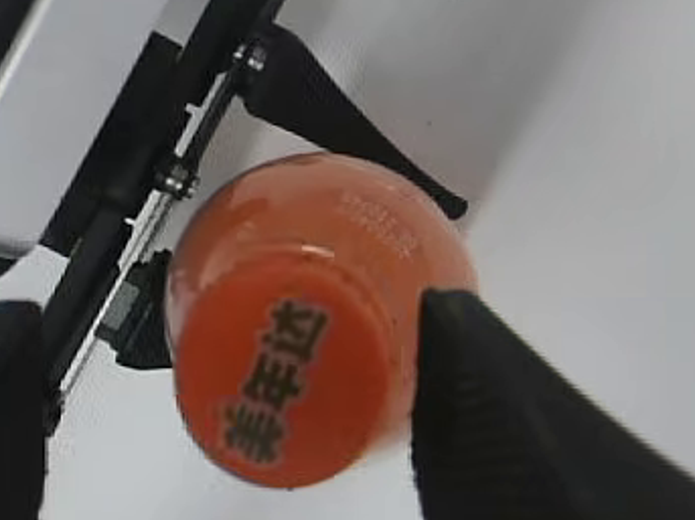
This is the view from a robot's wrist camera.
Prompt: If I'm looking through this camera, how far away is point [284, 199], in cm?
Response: 18.0 cm.

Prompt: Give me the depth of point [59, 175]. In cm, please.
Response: 18.9 cm.

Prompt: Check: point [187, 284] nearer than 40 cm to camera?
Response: Yep.

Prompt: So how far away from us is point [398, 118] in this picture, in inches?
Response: 14.5 in.

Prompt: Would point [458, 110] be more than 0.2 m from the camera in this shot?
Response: Yep.

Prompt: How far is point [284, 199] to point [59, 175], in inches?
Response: 1.8 in.

